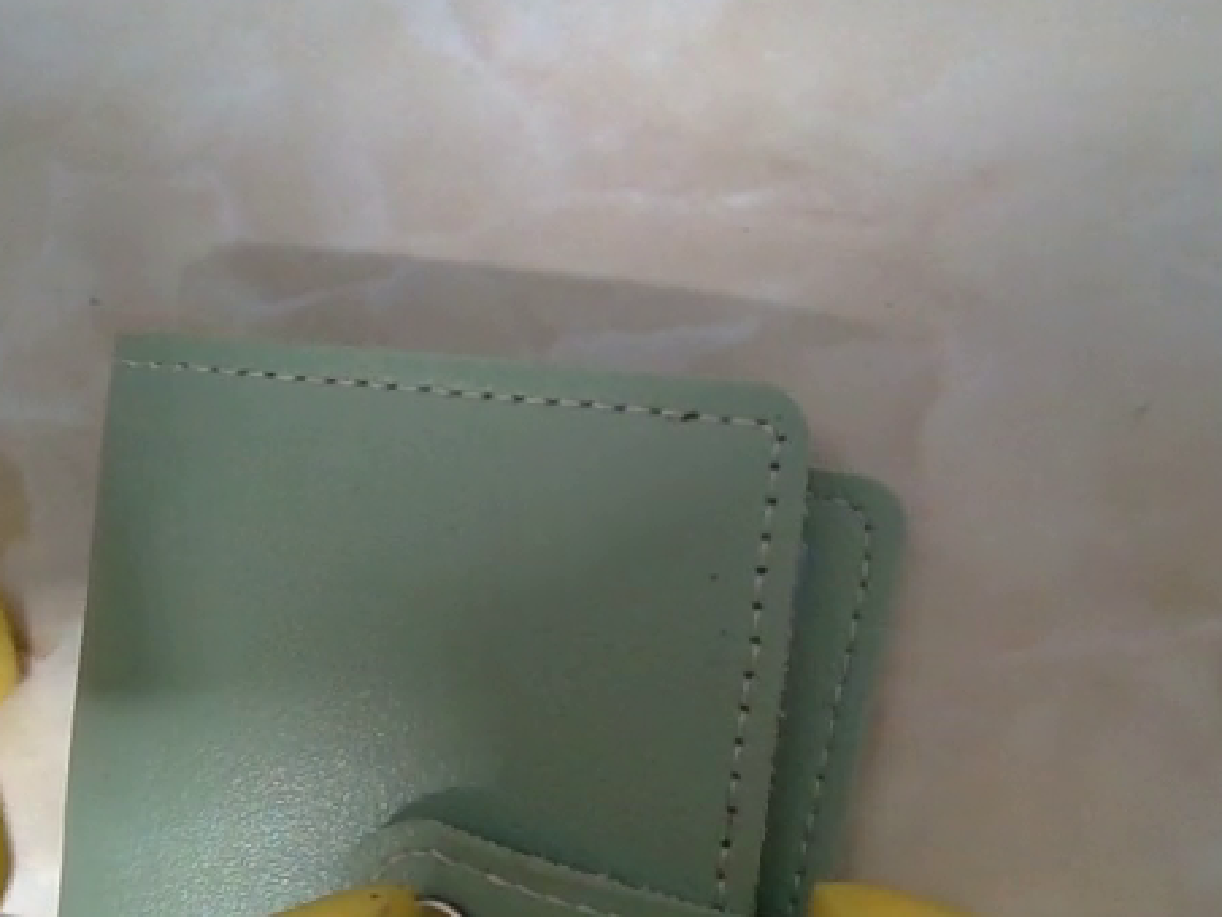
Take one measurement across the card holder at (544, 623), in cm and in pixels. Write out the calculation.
True size: about 8.0 cm
Edge pixels: (77, 726), (844, 799)
Apparent size = sqrt((844 - 77)^2 + (799 - 726)^2) = 770 px
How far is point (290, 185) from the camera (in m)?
0.117
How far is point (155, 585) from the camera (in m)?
0.109
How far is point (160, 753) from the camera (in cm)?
10.9
